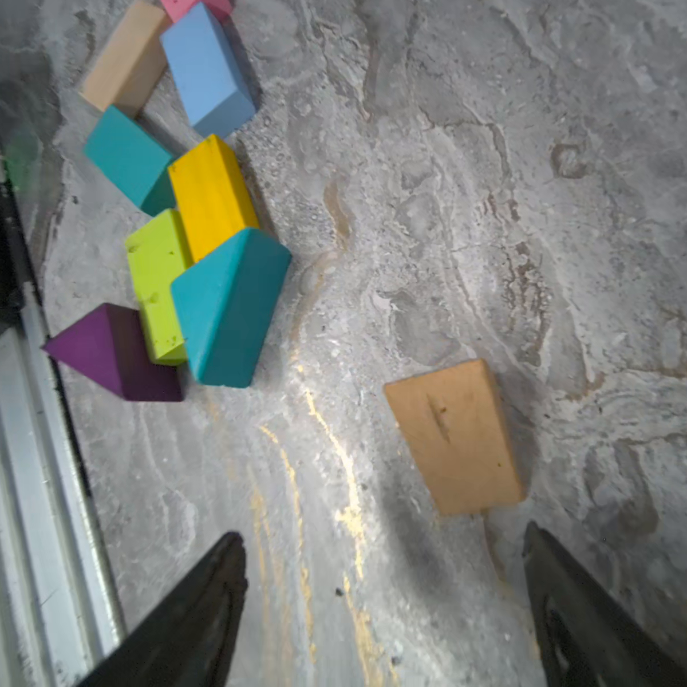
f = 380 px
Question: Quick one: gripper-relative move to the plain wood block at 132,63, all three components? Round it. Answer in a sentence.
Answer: Relative to the gripper's fingertips, the plain wood block at 132,63 is positioned 14 centimeters to the left, 12 centimeters up and 18 centimeters forward.

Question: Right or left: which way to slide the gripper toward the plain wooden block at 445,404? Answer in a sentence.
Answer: In this image, the plain wooden block at 445,404 sits on the gripper's right.

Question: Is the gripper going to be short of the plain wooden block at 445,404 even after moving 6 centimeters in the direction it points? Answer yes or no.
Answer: No.

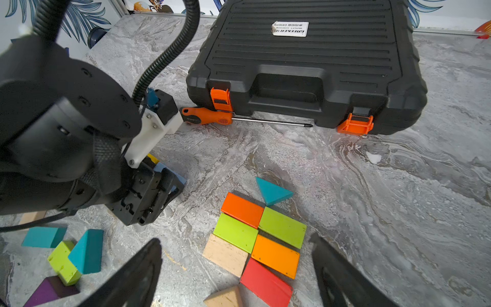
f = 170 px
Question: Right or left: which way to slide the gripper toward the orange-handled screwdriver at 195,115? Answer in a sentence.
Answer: In this image, the orange-handled screwdriver at 195,115 sits on the gripper's left.

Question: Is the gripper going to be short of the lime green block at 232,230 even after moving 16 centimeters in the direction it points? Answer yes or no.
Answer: No.

